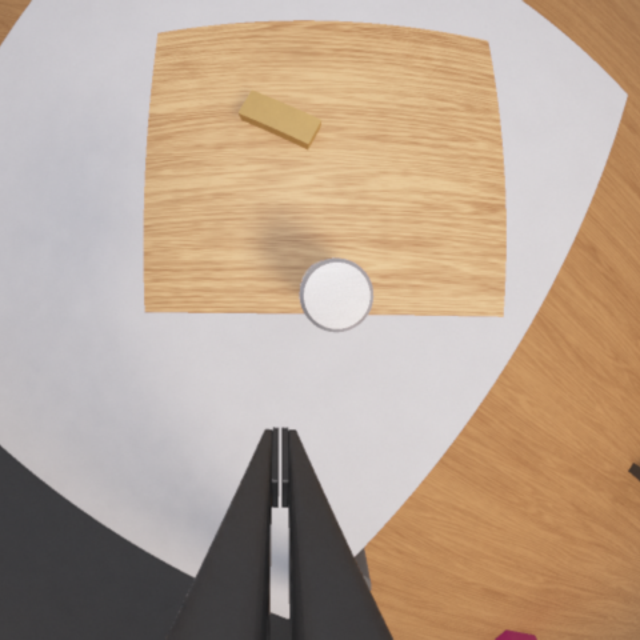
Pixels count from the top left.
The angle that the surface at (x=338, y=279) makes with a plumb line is 90°.
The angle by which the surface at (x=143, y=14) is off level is 0°.
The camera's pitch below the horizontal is 82°.
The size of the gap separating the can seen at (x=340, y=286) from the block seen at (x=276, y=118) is 13 centimeters.
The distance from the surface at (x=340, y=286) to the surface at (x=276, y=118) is 22 centimeters.
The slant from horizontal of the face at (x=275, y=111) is 0°.
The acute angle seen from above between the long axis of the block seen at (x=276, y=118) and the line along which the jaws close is 27°.
